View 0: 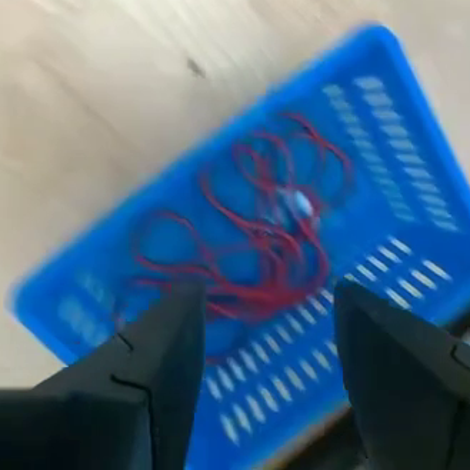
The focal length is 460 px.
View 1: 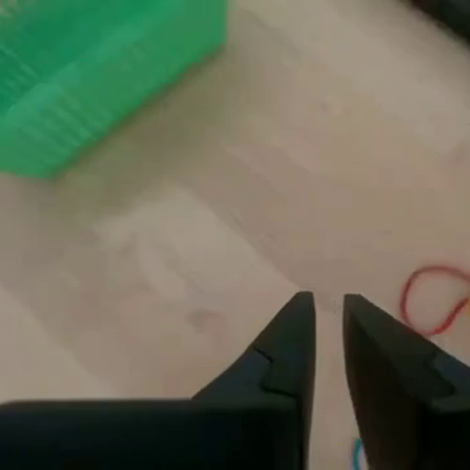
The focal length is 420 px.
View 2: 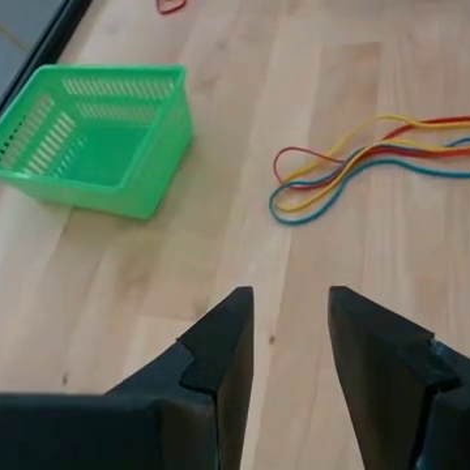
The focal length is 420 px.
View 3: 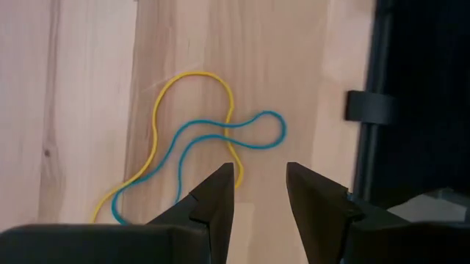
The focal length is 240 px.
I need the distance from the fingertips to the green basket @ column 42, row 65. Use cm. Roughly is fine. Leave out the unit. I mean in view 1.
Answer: 22
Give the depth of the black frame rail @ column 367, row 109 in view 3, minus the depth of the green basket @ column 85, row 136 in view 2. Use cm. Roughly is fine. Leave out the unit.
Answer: -19
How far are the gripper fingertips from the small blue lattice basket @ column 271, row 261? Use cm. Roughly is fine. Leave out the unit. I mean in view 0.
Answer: 11
